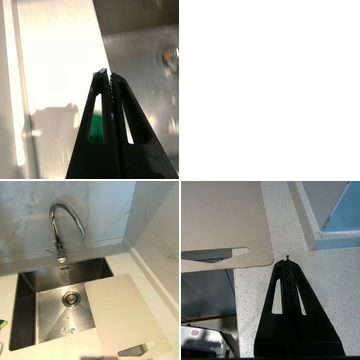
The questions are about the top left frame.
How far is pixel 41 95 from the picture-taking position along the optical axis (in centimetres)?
38.4

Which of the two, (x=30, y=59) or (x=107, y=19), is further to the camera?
(x=107, y=19)

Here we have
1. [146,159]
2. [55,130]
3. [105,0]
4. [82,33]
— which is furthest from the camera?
[105,0]

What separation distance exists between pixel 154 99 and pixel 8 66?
0.412 meters

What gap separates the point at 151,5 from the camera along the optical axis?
567 millimetres

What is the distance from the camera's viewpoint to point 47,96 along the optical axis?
0.383 metres

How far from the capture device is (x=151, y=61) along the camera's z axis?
25.18 inches

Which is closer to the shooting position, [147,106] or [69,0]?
[69,0]

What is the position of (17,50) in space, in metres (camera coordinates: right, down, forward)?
(-0.124, -0.067, 0.368)

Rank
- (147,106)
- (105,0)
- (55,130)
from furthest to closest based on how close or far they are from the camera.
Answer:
(147,106) → (105,0) → (55,130)

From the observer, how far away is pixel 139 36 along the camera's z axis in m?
0.661

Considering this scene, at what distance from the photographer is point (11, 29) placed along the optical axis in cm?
36.9

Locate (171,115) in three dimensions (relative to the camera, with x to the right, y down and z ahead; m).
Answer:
(0.226, 0.071, 0.592)

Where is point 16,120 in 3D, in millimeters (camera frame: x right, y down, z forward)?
(-113, 47, 327)

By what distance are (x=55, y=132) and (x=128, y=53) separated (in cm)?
37.4

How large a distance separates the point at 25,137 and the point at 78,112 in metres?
0.100

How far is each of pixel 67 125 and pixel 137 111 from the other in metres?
0.284

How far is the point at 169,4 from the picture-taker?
574mm

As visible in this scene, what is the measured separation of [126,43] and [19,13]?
0.338 metres

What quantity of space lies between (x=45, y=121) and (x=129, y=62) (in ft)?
1.164

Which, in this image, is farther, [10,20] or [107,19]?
[107,19]

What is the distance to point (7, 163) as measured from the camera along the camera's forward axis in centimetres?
28.2

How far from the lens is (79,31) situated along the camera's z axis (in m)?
0.427
